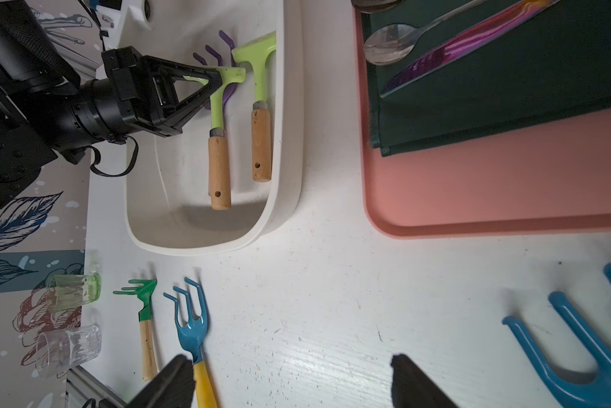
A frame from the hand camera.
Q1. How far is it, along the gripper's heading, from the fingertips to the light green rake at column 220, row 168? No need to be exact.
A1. about 238mm

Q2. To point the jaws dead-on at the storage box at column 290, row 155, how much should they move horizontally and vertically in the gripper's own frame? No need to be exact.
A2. 0mm right, 34mm up

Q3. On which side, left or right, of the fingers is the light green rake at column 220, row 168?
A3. left

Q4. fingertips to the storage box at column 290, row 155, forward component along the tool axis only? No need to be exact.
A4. about 177mm

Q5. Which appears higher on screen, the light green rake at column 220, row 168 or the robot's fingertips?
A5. the light green rake at column 220, row 168

